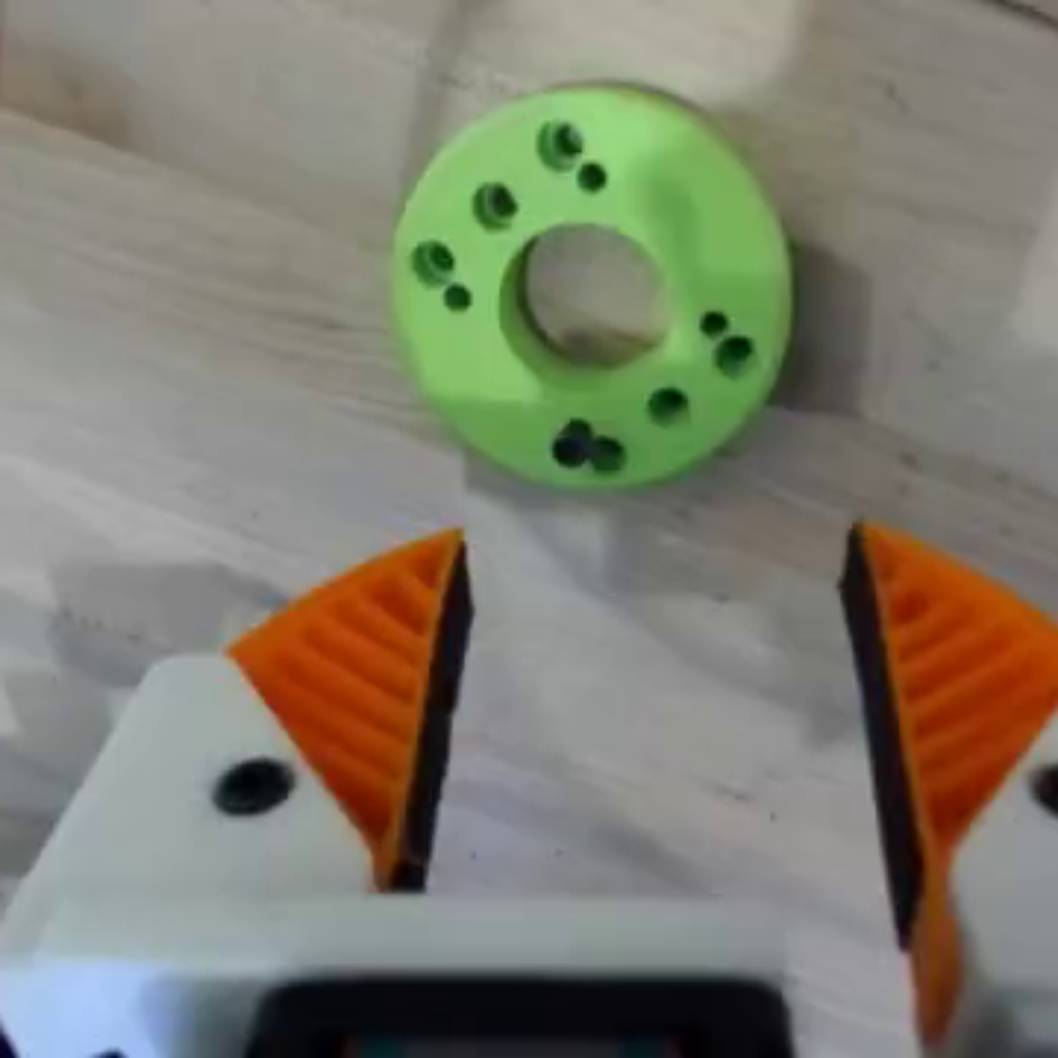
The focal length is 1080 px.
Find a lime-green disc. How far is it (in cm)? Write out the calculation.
Position in the image: (589, 157)
Opposite edges: (592, 89), (592, 486)
Apparent span = 486 - 89 = 397 px
Real span ≈ 8.6 cm
Depth = focal length × real span / apparent span = 1080 × 8.6 / 397 = 23.4 cm
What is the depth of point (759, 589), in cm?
28.3
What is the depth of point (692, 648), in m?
0.293
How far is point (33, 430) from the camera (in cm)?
29.1
